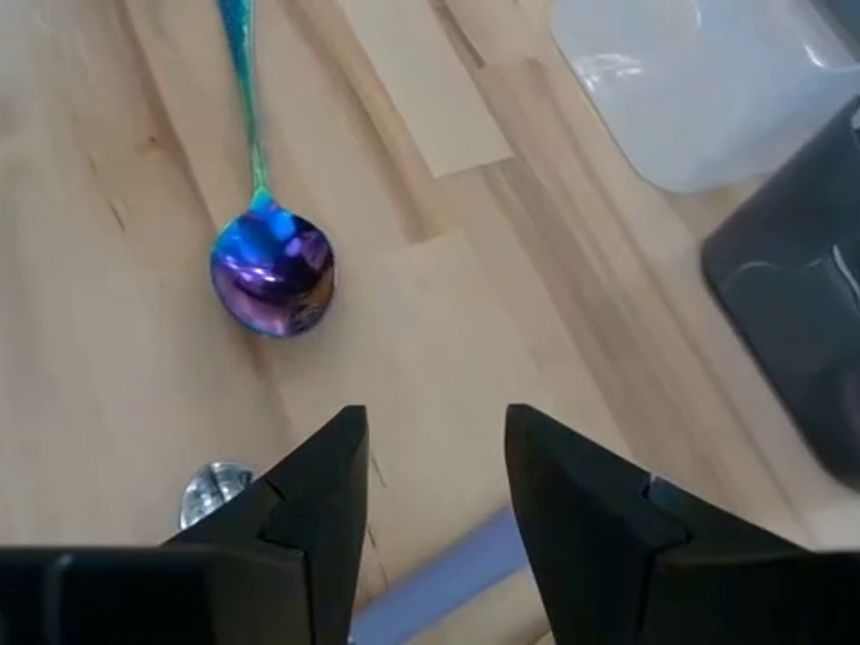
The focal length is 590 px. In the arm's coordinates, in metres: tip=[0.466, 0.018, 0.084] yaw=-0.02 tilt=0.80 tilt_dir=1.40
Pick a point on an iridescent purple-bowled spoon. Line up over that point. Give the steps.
Iridescent purple-bowled spoon: at (273, 257)
Going straight down, the gripper lands at: (379, 497)
Error right in the picture ≈ -0.039 m
Error up in the picture ≈ 0.071 m
Picture right, in the arm's axes = (cos(yaw), sin(yaw)) = (cos(-0.02), sin(-0.02)) = (1.000, -0.020)
Picture up, in the arm's axes = (-sin(yaw), cos(yaw)) = (0.020, 1.000)
Move = error right · picture right + error up · picture up = -0.039 · (1.000, -0.020) + 0.071 · (0.020, 1.000) = (-0.038, 0.072) m
Target = tip + move = (0.466, 0.018) + (-0.038, 0.072) = (0.428, 0.090) m
Distance to move = √((-0.038)² + 0.072²) = 0.081 m
Lined up already (within 0.02 m)? 0.081 ≥ 0.02, so no
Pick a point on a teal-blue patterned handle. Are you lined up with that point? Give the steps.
Teal-blue patterned handle: at (237, 36)
Going straight down, the gripper lands at: (379, 497)
Error right in the picture ≈ -0.066 m
Error up in the picture ≈ 0.192 m
Picture right, in the arm's axes = (cos(yaw), sin(yaw)) = (cos(-0.02), sin(-0.02)) = (1.000, -0.020)
Picture up, in the arm's axes = (-sin(yaw), cos(yaw)) = (0.020, 1.000)
Move = error right · picture right + error up · picture up = -0.066 · (1.000, -0.020) + 0.192 · (0.020, 1.000) = (-0.062, 0.193) m
Target = tip + move = (0.466, 0.018) + (-0.062, 0.193) = (0.404, 0.211) m
Distance to move = √((-0.062)² + 0.193²) = 0.203 m
Lined up (within 0.02 m)? 0.203 ≥ 0.02, so no
